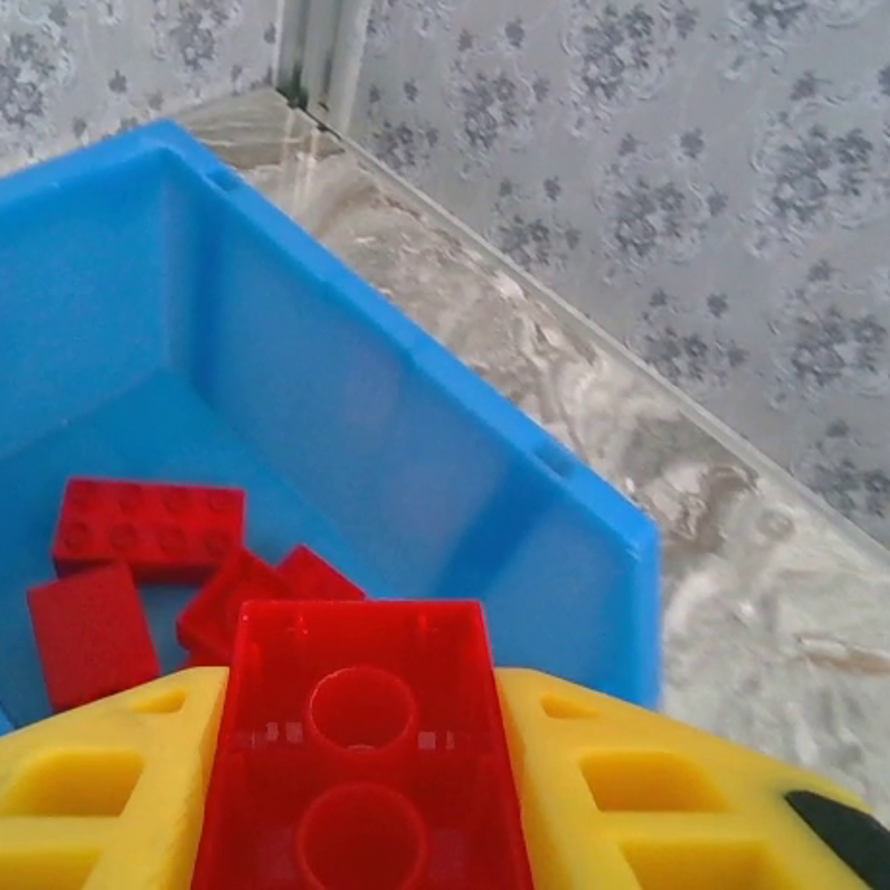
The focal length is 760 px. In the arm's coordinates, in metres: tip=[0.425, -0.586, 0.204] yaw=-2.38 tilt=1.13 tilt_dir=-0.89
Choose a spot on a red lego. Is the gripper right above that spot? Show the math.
Red lego: pixel (365, 773)
Spot straight below the gripper: (361, 713)
Gap right in the image ≈ -0.002 m
Gap up in the image ≈ -0.011 m
Image right, in the arm's axes = (cos(yaw), sin(yaw)) = (cos(-2.38), sin(-2.38)) = (-0.724, -0.690)
Image up, in the arm's axes = (-sin(yaw), cos(yaw)) = (0.690, -0.724)
Move = gap right × image right + gap up × image up = -0.002 × (-0.724, -0.690) + (-0.011) × (0.690, -0.724) = (-0.006, 0.009) m
New position = tip + move = (0.425, -0.586) + (-0.006, 0.009) = (0.419, -0.577) m
Length of the move = √((-0.006)² + 0.009²) = 0.011 m
Lined up (within 0.02 m)? 0.011 < 0.02, so yes
